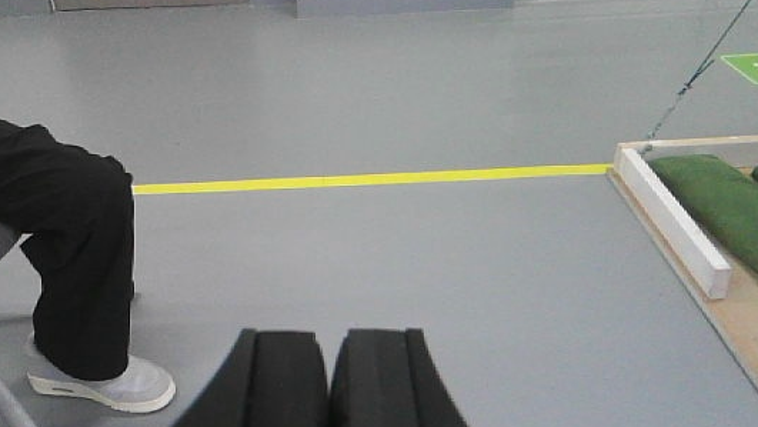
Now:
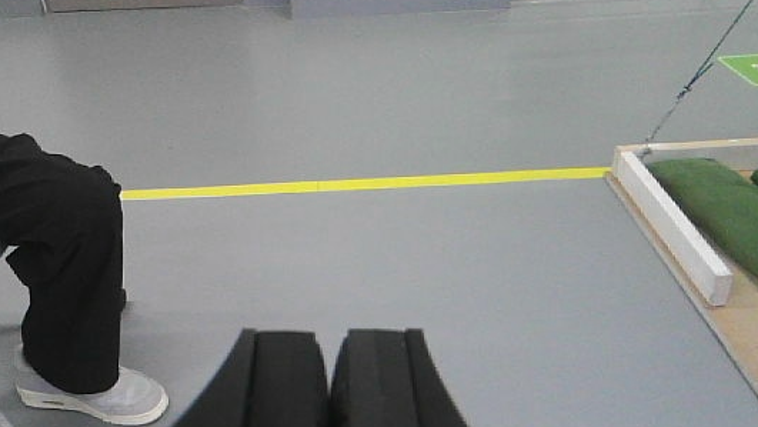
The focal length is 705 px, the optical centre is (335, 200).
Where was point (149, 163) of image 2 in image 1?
[156, 159]
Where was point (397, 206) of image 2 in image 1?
[401, 201]
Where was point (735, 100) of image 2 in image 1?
[737, 99]
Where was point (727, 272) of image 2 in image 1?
[726, 266]
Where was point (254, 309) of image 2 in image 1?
[260, 301]
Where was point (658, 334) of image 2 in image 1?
[658, 327]
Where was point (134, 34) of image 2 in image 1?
[142, 33]
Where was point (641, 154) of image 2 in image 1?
[643, 151]
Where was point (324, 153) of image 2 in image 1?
[329, 149]
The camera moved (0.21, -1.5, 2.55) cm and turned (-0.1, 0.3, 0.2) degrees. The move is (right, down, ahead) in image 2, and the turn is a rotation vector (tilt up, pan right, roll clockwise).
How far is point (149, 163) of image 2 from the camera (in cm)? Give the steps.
Same point in image 1: (156, 159)
Lens distortion: small
With the camera's turn undone = (156, 159) rotated by (0.1, -0.3, -0.2) degrees = (152, 158)
Parallax in y = 158 - 163 = -5 px, too small to triangulate
Depth ≈ 206.6 cm
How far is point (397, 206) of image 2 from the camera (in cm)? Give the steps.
Same point in image 1: (401, 201)
Lens distortion: small
With the camera's turn undone = (401, 201) rotated by (0.1, -0.3, -0.2) degrees = (397, 200)
Parallax in y = 200 - 206 = -6 px, too small to triangulate
Depth ≈ 180.3 cm
